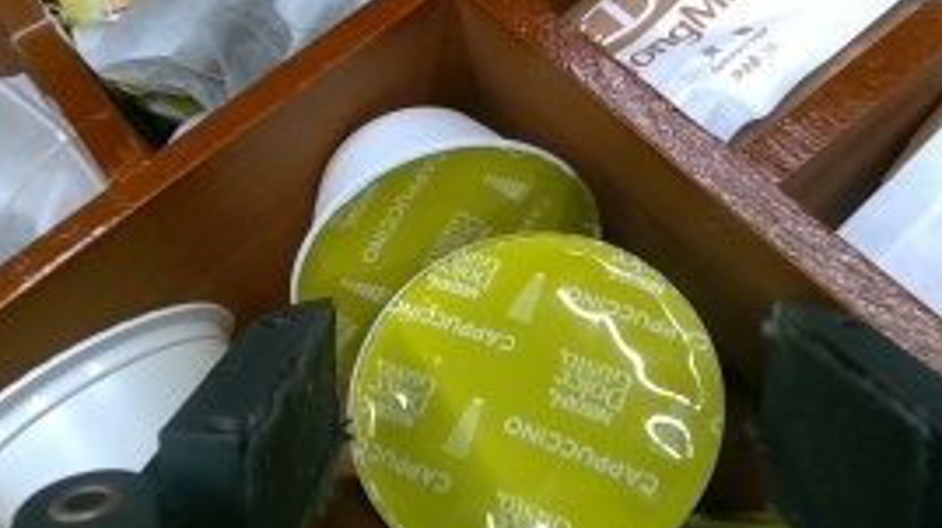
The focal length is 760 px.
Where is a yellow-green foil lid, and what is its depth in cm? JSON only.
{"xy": [537, 396], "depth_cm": 10.3}
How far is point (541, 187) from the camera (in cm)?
12.0
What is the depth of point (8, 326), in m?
0.117
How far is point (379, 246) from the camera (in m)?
0.118
